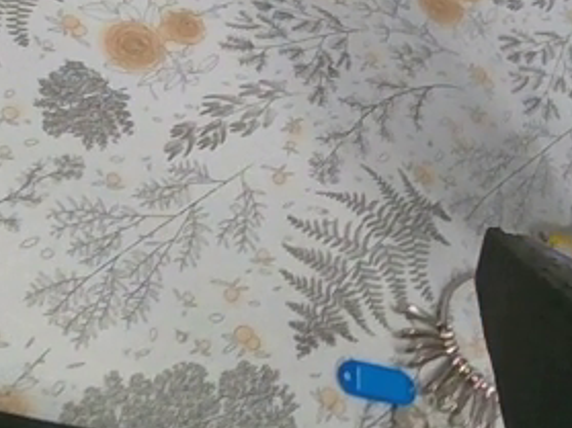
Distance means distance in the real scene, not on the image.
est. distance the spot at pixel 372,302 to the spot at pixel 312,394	2.9 inches
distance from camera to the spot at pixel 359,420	20.2 inches
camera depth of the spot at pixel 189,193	21.0 inches
